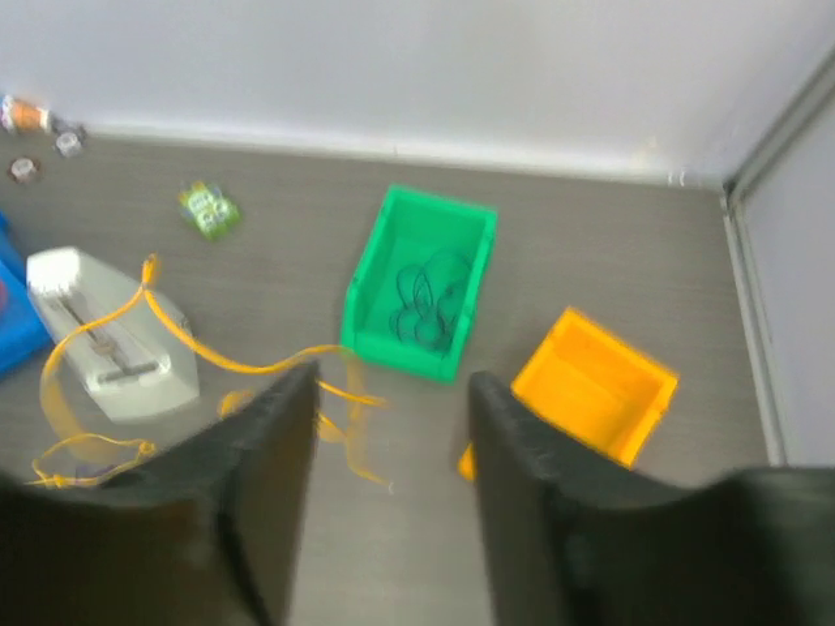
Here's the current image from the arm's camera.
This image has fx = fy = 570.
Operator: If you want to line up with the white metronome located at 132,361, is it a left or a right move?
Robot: left
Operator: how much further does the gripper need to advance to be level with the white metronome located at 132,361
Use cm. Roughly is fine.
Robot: 21 cm
